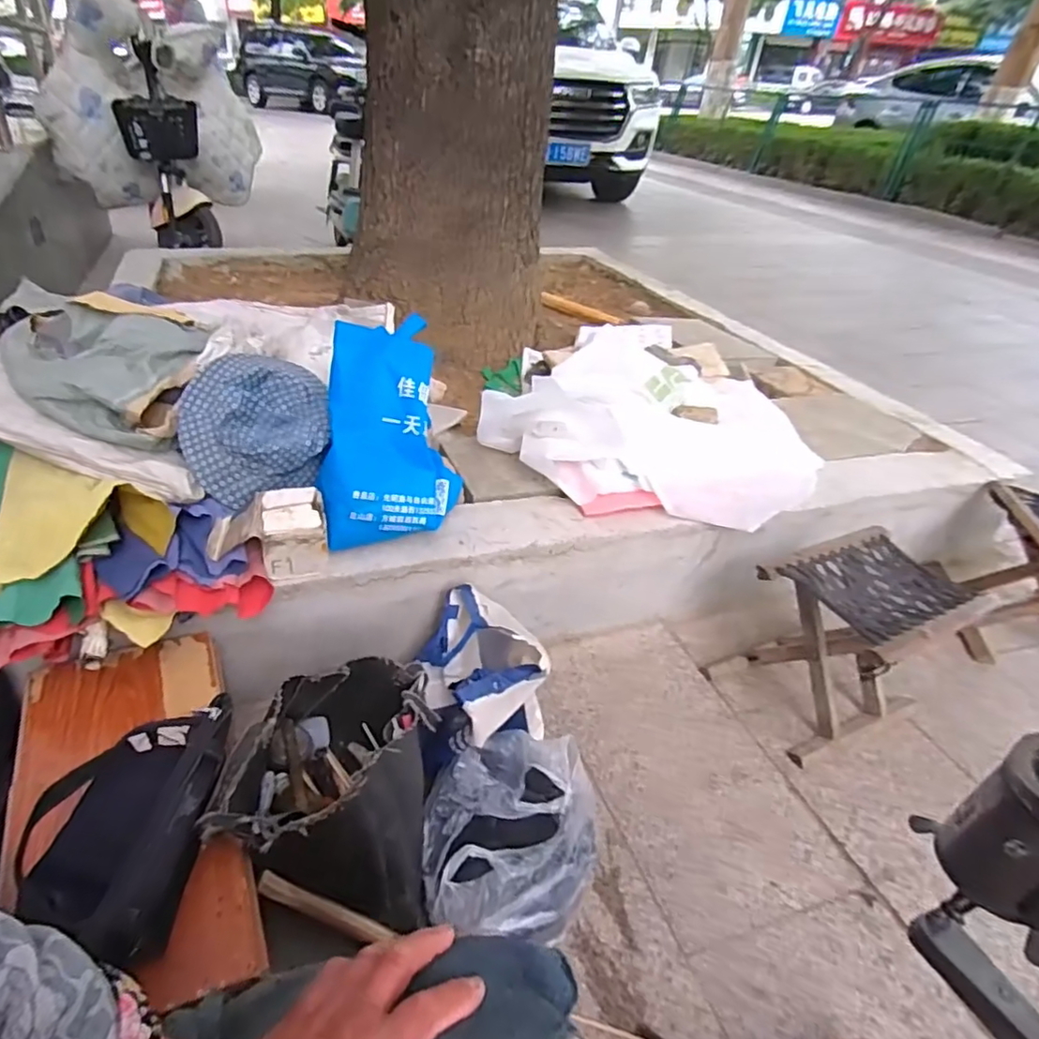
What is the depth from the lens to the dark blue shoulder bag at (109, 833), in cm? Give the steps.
Opposite edges: (219, 695), (124, 971)
Real size across the line of sight ≈ 32.1 cm
Apparent size = sqrt((219 - 124)^2 + (971 - 695)^2) = 292 px
Focal length ≈ 610 px
Depth = focal length * real size / apparent size = 610 * 32.1 / 292 = 67.1 cm
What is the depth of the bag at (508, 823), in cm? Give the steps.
Opposite edges: (518, 728), (516, 938)
Real size across the line of sight ≈ 27.8 cm
Apparent size = sqrt((518 - 516)^2 + (938 - 728)^2) = 210 px
Depth = focal length * real size / apparent size = 610 * 27.8 / 210 = 80.8 cm
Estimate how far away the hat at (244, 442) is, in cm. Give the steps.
Opposite edges: (238, 353), (238, 511)
Real size across the line of sight ≈ 26.4 cm
Apparent size = 511 - 353 = 158 px
Depth = focal length * real size / apparent size = 610 * 26.4 / 158 = 101.9 cm
